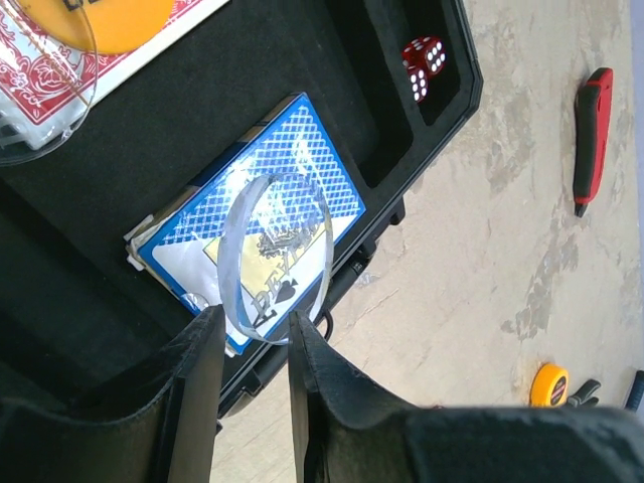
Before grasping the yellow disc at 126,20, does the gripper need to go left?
yes
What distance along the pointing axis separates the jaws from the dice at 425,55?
Roughly 146 mm.
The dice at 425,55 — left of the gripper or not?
no
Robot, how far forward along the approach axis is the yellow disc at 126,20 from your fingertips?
54 mm ahead.
